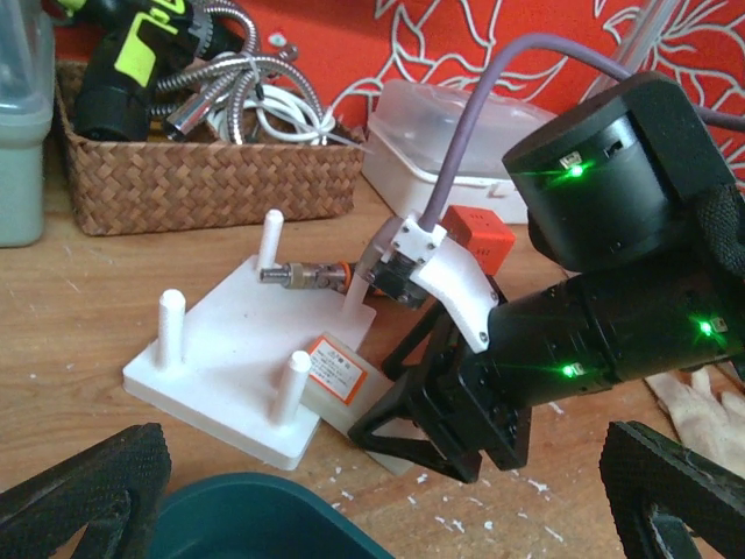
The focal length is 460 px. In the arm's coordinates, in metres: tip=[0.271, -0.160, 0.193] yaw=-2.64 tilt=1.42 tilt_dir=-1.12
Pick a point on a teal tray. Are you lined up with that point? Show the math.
Teal tray: at (231, 515)
Spot straight below the gripper: below the picture
Gap right in the picture ≈ -0.031 m
Gap up in the picture ≈ 0.048 m
Picture right, in the arm's axes = (cos(yaw), sin(yaw)) = (cos(-2.64), sin(-2.64)) = (-0.877, -0.481)
Picture up, in the arm's axes = (-sin(yaw), cos(yaw)) = (0.481, -0.877)
Move = gap right * picture right + gap up * picture up = -0.031 * (-0.877, -0.481) + 0.048 * (0.481, -0.877) = (0.050, -0.027) m
Goal = tip + move = (0.271, -0.160) + (0.050, -0.027) = (0.321, -0.187) m
Length of the move = sqrt(0.050^2 + (-0.027)^2) = 0.057 m
Lined up (within 0.02 m)? 0.057 >= 0.02, so no
